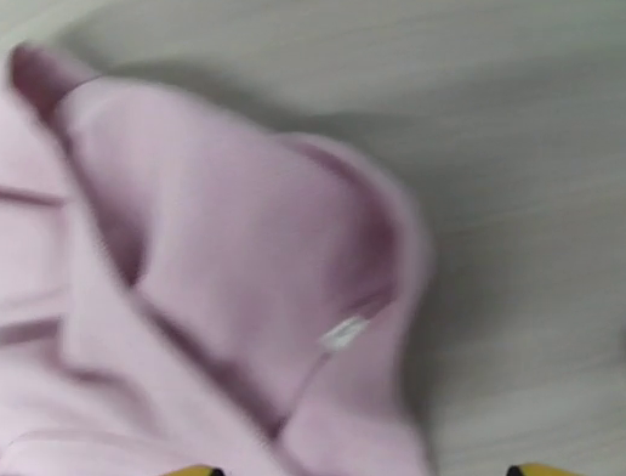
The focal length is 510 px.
Give me the range from the camera to the small white tag seen at (345, 335).
Answer: 6.5in
Estimate the distance between the camera and the cloth seen at (172, 267).
Answer: 6.9in
Estimate the camera's range to the spot at pixel (80, 250).
Answer: 7.1in
I need to know: is the spot at pixel (308, 266) over 3in from the camera?
Answer: yep
